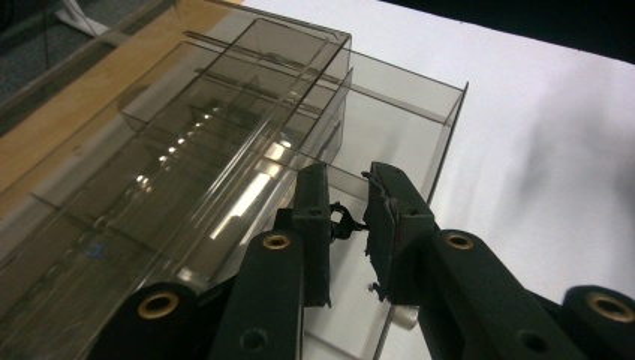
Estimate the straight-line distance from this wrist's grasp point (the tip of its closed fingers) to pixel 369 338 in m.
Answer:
0.117

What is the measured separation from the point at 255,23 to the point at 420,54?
0.690 ft

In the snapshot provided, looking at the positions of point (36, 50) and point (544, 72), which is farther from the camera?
point (36, 50)

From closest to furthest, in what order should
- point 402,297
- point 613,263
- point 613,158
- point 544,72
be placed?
point 402,297 → point 613,263 → point 613,158 → point 544,72

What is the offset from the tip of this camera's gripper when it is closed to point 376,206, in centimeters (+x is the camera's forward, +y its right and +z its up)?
(-2.2, 0.7, 0.0)

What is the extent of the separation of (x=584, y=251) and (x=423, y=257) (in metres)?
0.225

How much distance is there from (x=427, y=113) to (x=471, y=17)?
312mm

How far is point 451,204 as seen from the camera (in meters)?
0.248

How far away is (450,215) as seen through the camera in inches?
9.58

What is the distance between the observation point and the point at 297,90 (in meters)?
0.165

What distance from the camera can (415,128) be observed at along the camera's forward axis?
290mm

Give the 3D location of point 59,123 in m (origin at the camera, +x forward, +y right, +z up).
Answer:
(0.174, -0.140, 0.031)

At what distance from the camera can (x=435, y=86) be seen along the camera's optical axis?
7.12 inches

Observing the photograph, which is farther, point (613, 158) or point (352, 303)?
point (613, 158)

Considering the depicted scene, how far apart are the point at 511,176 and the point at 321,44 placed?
188 mm

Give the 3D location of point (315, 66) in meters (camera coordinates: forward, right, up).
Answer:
(0.176, -0.001, 0.062)

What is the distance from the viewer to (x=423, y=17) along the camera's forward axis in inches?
15.05

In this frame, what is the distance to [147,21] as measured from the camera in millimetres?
208

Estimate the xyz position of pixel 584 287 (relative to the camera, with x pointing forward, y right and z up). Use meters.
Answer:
(0.063, 0.052, -0.021)

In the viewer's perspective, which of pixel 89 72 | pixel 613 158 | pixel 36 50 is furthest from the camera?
pixel 36 50

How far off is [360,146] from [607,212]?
194 mm

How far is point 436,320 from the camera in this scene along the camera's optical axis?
7.0 cm

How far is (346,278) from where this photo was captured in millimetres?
218

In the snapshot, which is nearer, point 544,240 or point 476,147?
point 544,240

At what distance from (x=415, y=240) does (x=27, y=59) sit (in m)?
1.853

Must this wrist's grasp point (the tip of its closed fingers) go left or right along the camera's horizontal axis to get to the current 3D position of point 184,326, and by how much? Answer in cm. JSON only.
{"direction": "left", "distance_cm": 3.2}

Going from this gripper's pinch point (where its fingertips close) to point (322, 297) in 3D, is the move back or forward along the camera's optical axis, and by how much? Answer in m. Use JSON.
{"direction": "back", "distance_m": 0.029}
